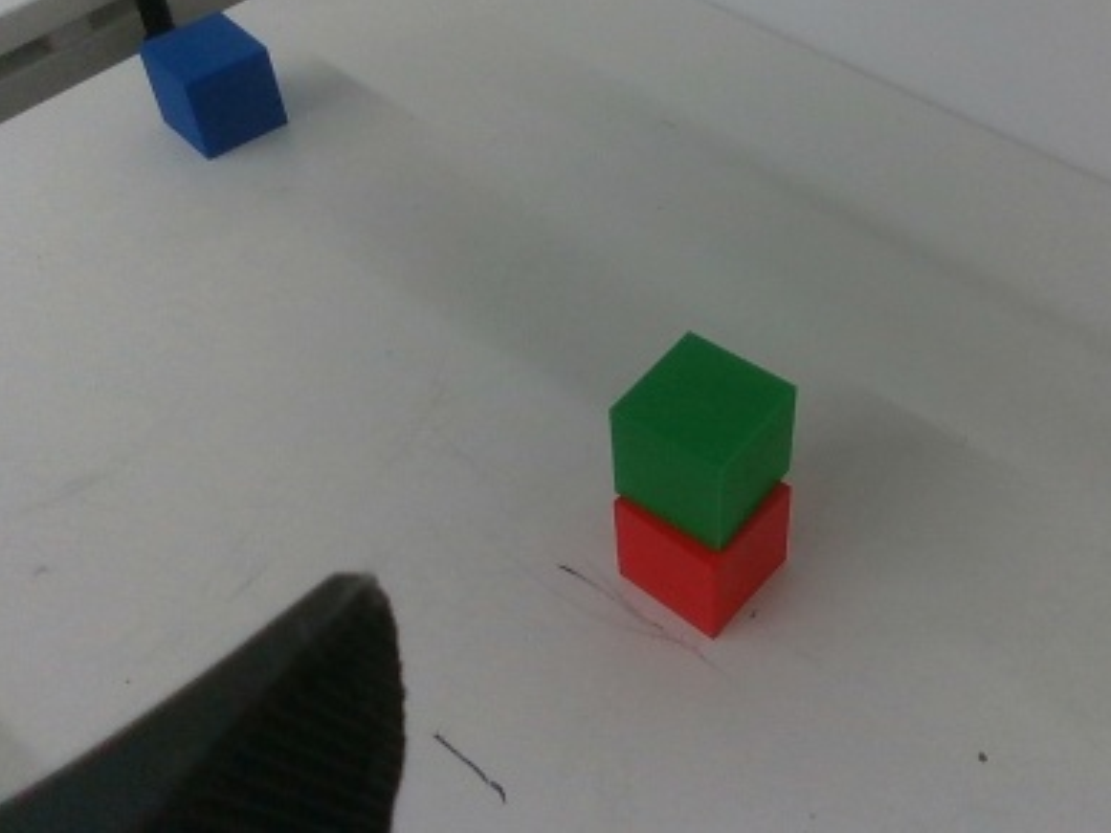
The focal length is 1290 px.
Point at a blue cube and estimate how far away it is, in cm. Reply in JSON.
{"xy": [205, 58], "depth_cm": 70.2}
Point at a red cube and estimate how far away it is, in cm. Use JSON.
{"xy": [699, 578], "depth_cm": 49.2}
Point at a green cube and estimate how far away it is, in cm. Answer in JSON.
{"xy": [704, 420], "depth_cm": 45.3}
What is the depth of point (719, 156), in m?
0.734
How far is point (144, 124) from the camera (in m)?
0.748
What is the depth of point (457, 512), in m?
0.557
